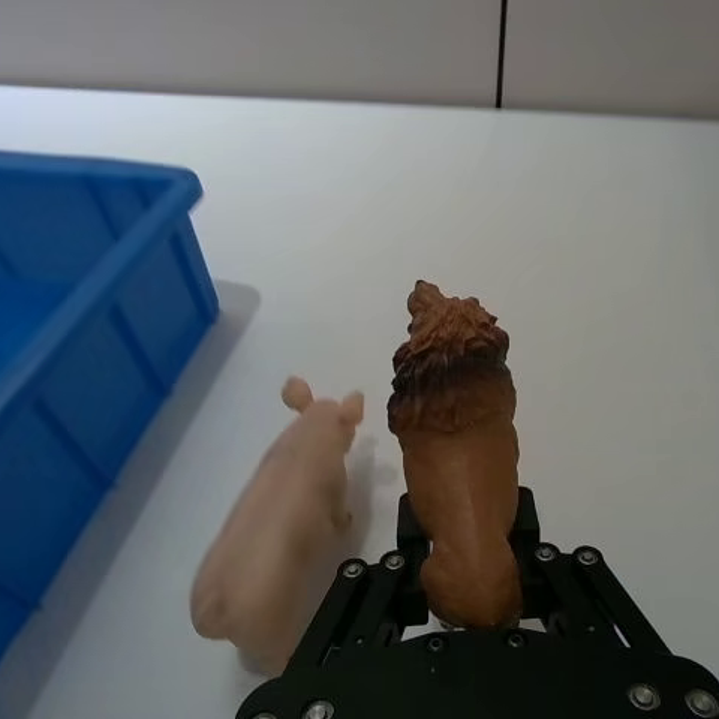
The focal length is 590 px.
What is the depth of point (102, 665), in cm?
19.0
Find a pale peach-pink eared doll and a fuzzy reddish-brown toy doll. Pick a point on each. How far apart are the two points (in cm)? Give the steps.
Pale peach-pink eared doll: at (279, 547), depth ≈ 16.4 cm
Fuzzy reddish-brown toy doll: at (454, 435), depth ≈ 14.5 cm
Gap across the image ≈ 5.9 cm
Depth gap = 16.4 − 14.5 = 1.9 cm
Distance = √(gap across the image² + depth gap²) = √(5.9² + 1.9²) = 6.2 cm
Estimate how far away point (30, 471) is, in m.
0.188
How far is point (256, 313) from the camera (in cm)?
30.4
